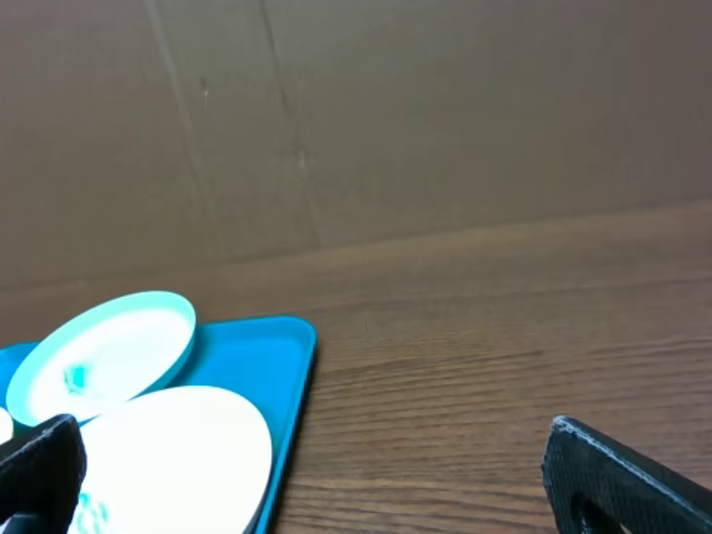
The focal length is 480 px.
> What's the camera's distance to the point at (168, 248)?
About 70.2 cm.
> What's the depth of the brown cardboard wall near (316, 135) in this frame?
About 60.2 cm.
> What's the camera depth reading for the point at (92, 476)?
About 33.9 cm.
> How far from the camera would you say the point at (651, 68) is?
About 51.8 cm.
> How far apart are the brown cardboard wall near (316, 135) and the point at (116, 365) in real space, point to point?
About 35.5 cm.
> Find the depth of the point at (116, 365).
About 46.5 cm.
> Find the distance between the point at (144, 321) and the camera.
About 51.9 cm.
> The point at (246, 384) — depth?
About 41.1 cm.
